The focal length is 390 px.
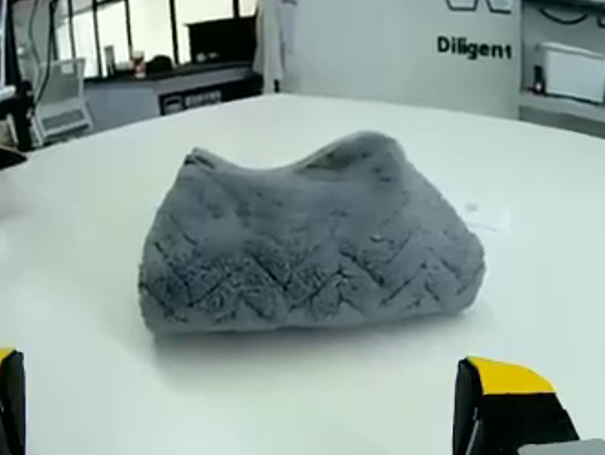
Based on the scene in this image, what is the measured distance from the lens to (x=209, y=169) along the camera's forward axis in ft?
0.831

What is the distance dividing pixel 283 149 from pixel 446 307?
41.3 centimetres

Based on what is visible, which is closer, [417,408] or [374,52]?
[417,408]

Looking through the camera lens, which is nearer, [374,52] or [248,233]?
[248,233]

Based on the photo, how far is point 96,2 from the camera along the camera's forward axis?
438.5 cm

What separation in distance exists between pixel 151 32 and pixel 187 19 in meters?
0.690

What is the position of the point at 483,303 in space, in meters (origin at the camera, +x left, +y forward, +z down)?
(-0.124, 0.240, 0.053)

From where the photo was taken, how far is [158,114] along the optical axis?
84.43 inches

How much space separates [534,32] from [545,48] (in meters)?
0.375

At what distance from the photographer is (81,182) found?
0.449 m

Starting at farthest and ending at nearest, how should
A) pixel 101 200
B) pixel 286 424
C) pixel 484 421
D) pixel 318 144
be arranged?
pixel 318 144, pixel 101 200, pixel 286 424, pixel 484 421

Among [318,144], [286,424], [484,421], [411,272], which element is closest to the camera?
[484,421]

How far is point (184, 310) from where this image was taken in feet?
0.585

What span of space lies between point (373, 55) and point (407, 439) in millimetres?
2702

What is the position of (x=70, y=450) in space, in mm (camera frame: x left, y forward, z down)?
(97, 131, 106)

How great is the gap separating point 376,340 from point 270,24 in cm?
260.9

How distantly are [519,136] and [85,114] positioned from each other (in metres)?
2.752

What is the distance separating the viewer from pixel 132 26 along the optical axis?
4.258 metres

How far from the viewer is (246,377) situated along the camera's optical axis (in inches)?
7.41

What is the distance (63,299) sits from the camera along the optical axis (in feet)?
0.758

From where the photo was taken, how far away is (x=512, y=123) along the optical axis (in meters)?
0.771

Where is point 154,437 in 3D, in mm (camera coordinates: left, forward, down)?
(61, 149, 98)

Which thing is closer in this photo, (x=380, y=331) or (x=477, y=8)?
(x=380, y=331)
